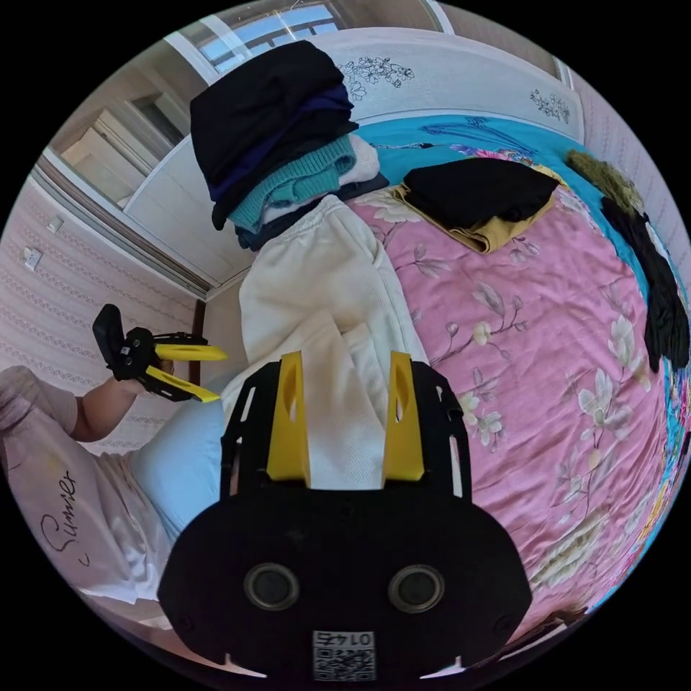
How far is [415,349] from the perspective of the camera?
283mm

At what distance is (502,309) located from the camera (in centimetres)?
29.9

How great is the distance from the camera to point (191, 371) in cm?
148.0

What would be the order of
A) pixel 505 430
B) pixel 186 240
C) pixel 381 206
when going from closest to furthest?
pixel 505 430 → pixel 381 206 → pixel 186 240

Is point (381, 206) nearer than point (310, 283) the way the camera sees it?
No

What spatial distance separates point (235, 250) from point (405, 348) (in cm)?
181.2

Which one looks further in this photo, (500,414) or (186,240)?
(186,240)

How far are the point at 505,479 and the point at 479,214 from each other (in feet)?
1.703

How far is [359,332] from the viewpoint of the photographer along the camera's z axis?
0.289 metres

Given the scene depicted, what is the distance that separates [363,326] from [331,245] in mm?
174

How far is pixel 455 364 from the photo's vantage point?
0.986 feet

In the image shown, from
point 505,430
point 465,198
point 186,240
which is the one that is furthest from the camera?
point 186,240

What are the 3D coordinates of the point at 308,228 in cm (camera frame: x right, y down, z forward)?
(-8.4, -26.8, 38.5)

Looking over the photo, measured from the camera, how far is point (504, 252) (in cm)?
32.4

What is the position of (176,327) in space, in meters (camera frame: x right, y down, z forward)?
(-1.548, -0.223, 1.429)

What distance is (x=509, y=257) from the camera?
0.317m

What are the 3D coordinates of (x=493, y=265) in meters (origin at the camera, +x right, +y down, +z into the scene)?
(0.301, -0.178, 0.327)

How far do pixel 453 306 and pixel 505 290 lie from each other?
4.80 inches

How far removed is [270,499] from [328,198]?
51.8cm

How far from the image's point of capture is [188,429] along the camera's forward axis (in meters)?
0.404

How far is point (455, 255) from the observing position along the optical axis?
0.365 meters

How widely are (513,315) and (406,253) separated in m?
0.247
